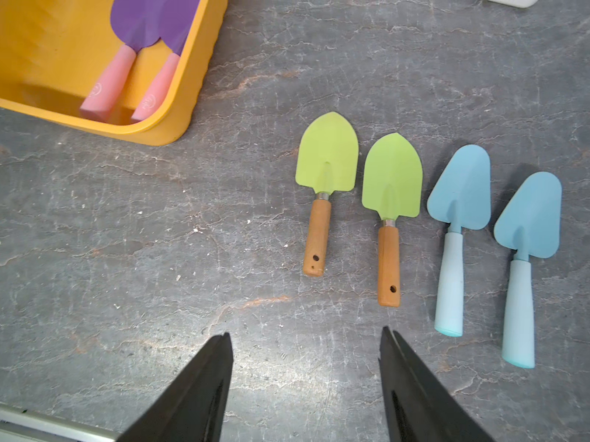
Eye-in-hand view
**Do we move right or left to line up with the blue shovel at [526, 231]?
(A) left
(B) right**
B

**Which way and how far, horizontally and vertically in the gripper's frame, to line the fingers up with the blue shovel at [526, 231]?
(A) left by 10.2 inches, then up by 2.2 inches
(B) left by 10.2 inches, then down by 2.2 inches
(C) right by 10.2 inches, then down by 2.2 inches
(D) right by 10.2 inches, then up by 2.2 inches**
C

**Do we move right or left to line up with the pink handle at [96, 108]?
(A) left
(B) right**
A

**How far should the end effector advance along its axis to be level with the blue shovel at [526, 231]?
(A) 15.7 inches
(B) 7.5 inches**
B

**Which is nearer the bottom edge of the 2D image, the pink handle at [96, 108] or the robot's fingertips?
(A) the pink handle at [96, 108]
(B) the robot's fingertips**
B

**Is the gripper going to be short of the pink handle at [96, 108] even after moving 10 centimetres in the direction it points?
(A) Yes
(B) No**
A

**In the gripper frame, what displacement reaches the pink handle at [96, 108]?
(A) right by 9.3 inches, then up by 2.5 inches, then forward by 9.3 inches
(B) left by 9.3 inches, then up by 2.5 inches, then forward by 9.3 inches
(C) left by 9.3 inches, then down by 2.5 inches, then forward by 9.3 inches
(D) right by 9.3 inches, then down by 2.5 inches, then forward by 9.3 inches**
B

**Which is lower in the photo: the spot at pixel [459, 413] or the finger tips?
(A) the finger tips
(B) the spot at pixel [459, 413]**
B

